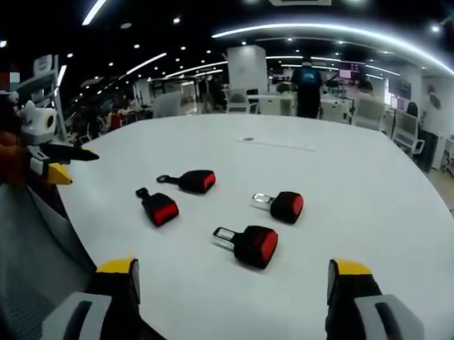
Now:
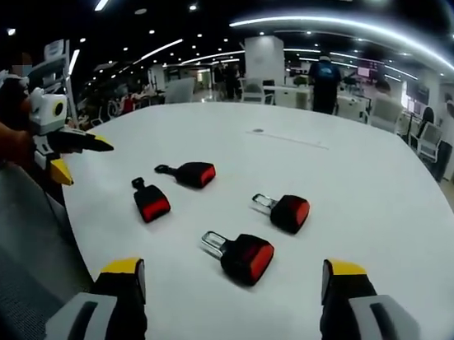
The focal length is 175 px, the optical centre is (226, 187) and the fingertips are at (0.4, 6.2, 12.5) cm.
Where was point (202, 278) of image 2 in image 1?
[217, 268]
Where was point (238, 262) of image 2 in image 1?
[250, 248]
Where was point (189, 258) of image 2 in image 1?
[202, 252]
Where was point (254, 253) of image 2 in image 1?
[262, 239]
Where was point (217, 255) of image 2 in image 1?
[229, 247]
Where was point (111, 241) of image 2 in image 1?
[124, 246]
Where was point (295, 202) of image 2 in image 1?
[290, 197]
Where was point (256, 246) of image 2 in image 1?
[263, 234]
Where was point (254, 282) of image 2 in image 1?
[265, 265]
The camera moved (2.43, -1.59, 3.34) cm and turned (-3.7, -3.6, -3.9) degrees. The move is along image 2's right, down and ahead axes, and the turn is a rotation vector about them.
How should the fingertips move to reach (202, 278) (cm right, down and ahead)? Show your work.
In image 1: (217, 268)
Lens distortion: too large to triangulate
Estimated depth ~ 18.4 cm
Right of the camera ~ -2.8 cm
Down from the camera ~ 10.8 cm
From the fingertips = (right, down, depth) - fingertips = (-2.8, 10.8, 18.4) - (0.4, 6.2, 12.5) = (-3.2, 4.6, 5.9) cm
Is that point where the fingertips would close? no
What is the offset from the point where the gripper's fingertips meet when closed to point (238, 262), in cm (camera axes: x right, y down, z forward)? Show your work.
In image 1: (250, 248)
Lens distortion: too large to triangulate
Estimated depth ~ 17.3 cm
Right of the camera ~ 1.3 cm
Down from the camera ~ 8.0 cm
From the fingertips = (right, down, depth) - fingertips = (1.3, 8.0, 17.3) - (0.4, 6.2, 12.5) = (0.9, 1.8, 4.8) cm
Is that point where the fingertips would close? no
